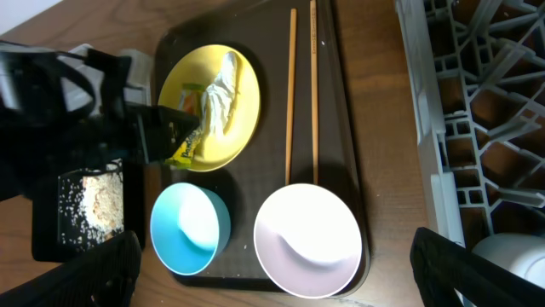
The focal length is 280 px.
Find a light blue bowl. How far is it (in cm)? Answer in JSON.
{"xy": [186, 258], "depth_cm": 38.9}
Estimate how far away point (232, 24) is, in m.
0.411
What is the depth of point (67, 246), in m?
0.543
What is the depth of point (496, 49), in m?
0.258
